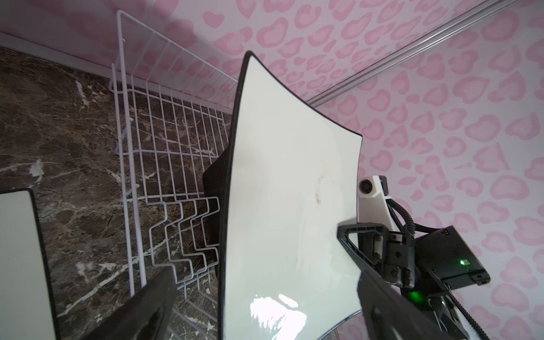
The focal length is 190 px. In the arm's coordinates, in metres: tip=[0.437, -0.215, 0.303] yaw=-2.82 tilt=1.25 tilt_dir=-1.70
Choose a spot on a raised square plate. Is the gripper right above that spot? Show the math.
Raised square plate: at (288, 206)
Going straight down, the gripper lands at: (77, 292)
Gap right in the image ≈ 0.057 m
Gap up in the image ≈ 0.057 m
Image right, in the arm's axes = (cos(yaw), sin(yaw)) = (cos(-2.82), sin(-2.82)) = (-0.949, -0.316)
Image up, in the arm's axes = (-sin(yaw), cos(yaw)) = (0.316, -0.949)
Move = gap right * image right + gap up * image up = 0.057 * (-0.949, -0.316) + 0.057 * (0.316, -0.949) = (-0.036, -0.072) m
New position = tip + move = (0.437, -0.215) + (-0.036, -0.072) = (0.401, -0.287) m
Length of the move = sqrt((-0.036)^2 + (-0.072)^2) = 0.080 m
Lined up (within 0.02 m)? 0.080 >= 0.02, so no
